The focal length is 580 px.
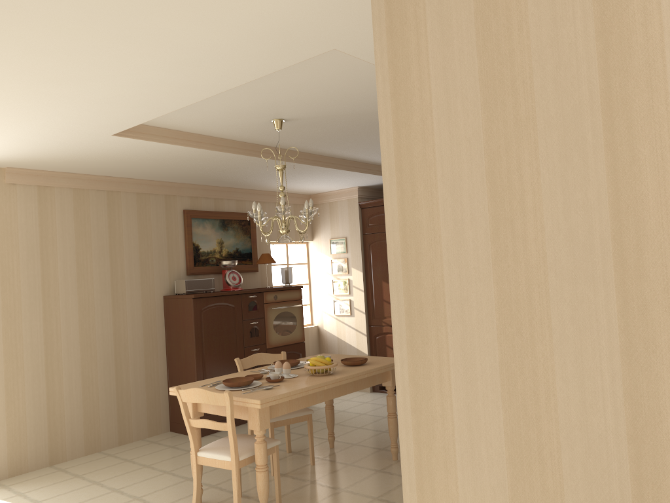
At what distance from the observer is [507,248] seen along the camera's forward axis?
63.5 inches

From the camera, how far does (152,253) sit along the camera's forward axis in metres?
5.76

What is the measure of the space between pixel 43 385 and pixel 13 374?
0.88ft

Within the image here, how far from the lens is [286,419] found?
439 centimetres

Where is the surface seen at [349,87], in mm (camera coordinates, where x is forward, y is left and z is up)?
(3555, -86, 1004)

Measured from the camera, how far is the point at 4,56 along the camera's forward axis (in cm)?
252

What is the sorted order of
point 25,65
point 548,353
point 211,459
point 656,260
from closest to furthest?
point 656,260, point 548,353, point 25,65, point 211,459

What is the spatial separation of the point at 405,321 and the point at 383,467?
9.43 ft

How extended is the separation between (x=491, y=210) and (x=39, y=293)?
4.42 metres

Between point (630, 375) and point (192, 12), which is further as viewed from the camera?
point (192, 12)

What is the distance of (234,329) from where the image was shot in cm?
587

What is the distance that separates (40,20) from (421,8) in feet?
4.77

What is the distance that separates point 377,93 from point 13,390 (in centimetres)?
425

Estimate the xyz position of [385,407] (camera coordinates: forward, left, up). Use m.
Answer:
(6.21, -0.54, -1.67)

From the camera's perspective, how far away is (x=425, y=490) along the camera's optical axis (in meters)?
1.79

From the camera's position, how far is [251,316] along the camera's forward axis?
6.05 m

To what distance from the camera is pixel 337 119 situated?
14.1 ft

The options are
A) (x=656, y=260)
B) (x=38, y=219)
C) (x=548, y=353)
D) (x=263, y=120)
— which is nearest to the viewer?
(x=656, y=260)

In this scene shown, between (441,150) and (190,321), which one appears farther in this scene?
(190,321)

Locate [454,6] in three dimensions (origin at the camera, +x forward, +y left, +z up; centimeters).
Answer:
(171, -35, 72)

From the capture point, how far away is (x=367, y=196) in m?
7.22

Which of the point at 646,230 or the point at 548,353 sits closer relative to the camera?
the point at 646,230

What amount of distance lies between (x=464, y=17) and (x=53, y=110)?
8.44 feet
